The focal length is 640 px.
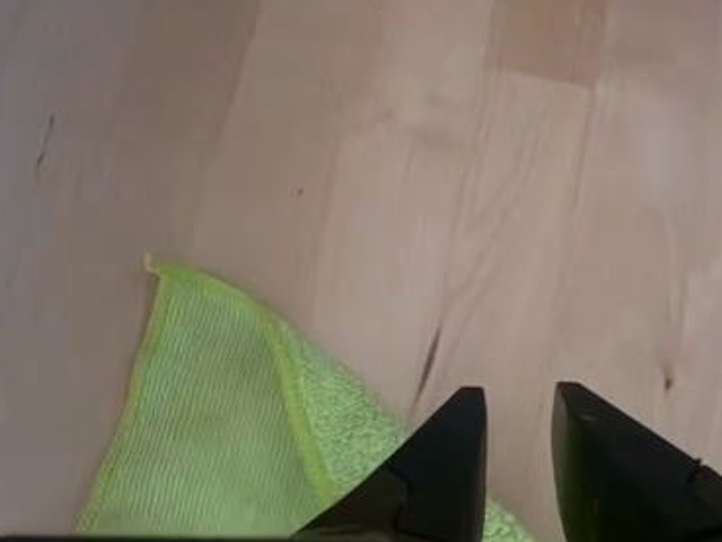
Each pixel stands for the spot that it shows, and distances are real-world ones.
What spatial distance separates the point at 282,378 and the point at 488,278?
0.271 feet

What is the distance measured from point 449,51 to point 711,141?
0.112m

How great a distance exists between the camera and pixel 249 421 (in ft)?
0.742

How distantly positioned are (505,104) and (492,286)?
0.249 feet

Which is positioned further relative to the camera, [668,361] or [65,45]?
[65,45]

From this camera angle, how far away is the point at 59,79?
274 mm

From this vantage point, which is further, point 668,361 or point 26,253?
point 26,253

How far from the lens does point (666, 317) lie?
22.3cm

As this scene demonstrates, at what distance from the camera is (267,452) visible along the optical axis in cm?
22.2

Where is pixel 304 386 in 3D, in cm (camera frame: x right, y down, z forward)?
(-1.8, 3.9, 21.8)

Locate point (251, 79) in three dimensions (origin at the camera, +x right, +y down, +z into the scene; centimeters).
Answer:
(-4.2, -7.6, 26.6)

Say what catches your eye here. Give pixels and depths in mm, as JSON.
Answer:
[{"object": "green cloth", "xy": [237, 433], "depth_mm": 226}]

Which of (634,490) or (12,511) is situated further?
(12,511)

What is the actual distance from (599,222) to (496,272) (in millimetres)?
46

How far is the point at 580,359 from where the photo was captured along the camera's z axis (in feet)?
0.730

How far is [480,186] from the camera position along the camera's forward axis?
9.63 inches

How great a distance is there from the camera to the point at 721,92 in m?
0.245

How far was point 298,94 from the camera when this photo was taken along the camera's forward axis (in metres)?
0.263
